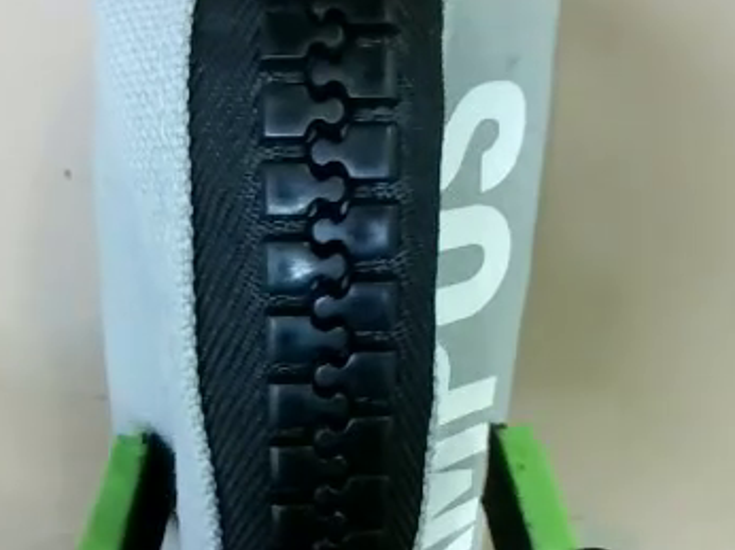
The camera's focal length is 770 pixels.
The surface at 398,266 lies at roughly 8.4 cm from the camera.
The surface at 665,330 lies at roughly 18.3 cm from the camera.
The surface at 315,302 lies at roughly 8.3 cm from the camera.
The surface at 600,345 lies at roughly 18.3 cm from the camera.
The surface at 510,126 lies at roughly 13.3 cm from the camera.
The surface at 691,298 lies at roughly 18.0 cm from the camera.
